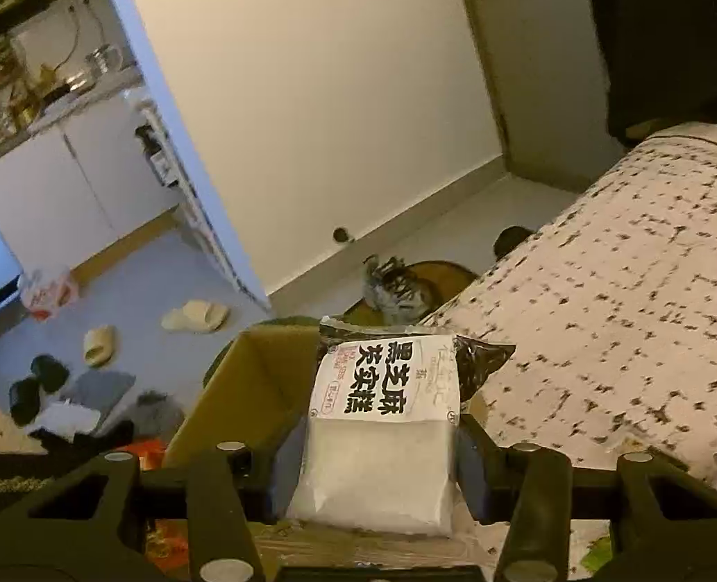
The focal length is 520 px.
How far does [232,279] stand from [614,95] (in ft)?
4.18

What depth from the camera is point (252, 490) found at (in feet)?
0.29

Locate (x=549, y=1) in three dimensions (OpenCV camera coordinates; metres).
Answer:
(0.508, -0.789, 1.181)

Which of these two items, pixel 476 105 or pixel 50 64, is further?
pixel 50 64

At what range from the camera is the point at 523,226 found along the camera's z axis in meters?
1.42

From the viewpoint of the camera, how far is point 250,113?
4.076 feet

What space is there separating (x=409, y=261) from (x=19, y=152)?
1844 mm

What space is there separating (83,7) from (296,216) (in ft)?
6.75

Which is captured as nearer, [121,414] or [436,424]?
[436,424]

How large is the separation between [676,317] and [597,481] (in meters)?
0.34

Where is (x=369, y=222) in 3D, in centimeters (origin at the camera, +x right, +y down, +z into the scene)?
(3.2, -20.3, 152.3)

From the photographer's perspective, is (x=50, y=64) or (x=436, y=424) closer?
(x=436, y=424)

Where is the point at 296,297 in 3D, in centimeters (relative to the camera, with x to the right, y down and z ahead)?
(-17.5, 1.7, 144.8)

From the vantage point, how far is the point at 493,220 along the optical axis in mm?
1500

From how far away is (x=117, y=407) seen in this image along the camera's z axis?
1328mm

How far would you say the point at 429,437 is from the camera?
119mm

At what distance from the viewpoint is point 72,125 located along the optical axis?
2030mm

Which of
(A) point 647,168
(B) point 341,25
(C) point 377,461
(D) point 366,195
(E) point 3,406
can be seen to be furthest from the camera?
(E) point 3,406

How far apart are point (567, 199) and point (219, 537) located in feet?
5.16

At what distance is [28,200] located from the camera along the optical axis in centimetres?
203.2

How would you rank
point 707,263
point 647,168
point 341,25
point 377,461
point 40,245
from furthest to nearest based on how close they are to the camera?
1. point 40,245
2. point 341,25
3. point 647,168
4. point 707,263
5. point 377,461

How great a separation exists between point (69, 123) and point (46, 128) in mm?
110

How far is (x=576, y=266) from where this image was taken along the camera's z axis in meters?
0.44
